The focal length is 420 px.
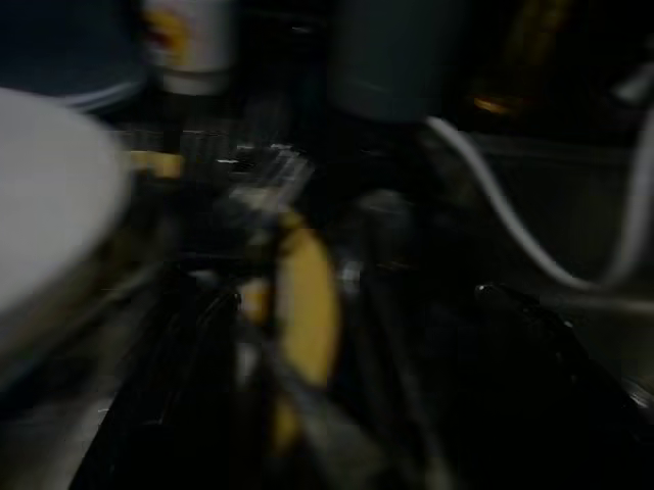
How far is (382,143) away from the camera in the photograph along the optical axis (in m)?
0.344

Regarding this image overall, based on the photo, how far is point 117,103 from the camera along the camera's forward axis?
30.5 centimetres

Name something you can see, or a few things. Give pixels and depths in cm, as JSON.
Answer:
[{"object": "yellow-rimmed plate", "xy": [306, 297], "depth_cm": 16.1}]

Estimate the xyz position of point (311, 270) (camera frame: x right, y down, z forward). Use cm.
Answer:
(-1.0, 1.1, 17.0)

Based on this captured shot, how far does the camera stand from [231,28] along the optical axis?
34.1cm

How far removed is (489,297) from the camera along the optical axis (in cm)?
10.4

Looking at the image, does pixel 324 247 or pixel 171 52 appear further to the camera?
pixel 171 52

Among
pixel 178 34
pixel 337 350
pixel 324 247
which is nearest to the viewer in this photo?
pixel 337 350

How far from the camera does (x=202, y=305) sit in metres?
0.087

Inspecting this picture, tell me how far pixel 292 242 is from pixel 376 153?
175 millimetres

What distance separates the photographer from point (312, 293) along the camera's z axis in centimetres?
16.3

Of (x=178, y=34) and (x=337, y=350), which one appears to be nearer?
(x=337, y=350)

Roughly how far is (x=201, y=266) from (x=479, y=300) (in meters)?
0.100

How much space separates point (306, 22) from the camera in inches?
16.97

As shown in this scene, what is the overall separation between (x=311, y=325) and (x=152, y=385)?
8.6 cm

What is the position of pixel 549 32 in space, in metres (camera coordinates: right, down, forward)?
(0.198, -0.196, 0.387)

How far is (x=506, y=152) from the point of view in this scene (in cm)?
41.0

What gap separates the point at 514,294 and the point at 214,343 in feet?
0.225
